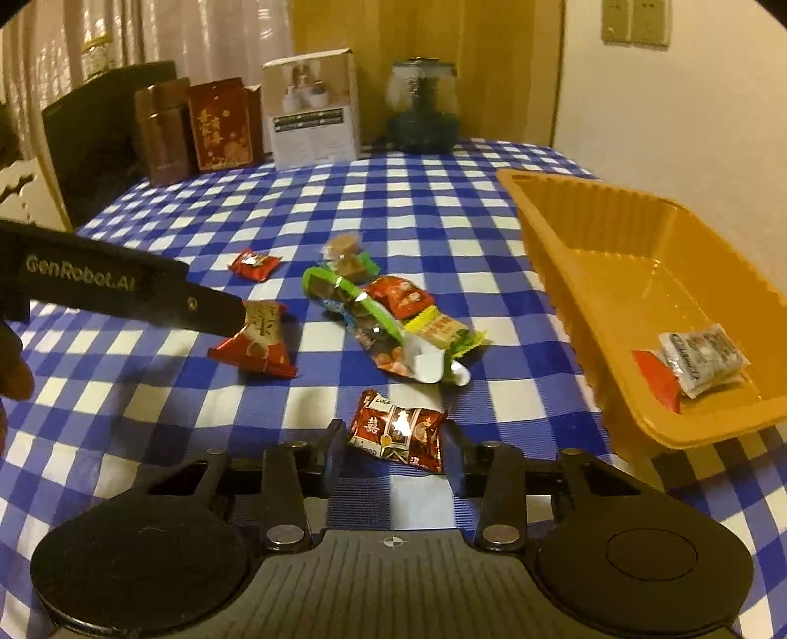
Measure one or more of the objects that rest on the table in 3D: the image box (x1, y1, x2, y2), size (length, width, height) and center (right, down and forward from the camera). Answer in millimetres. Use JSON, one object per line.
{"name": "red snack packet", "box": [348, 389, 446, 472], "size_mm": [40, 23, 32], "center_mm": [3, 53, 156]}

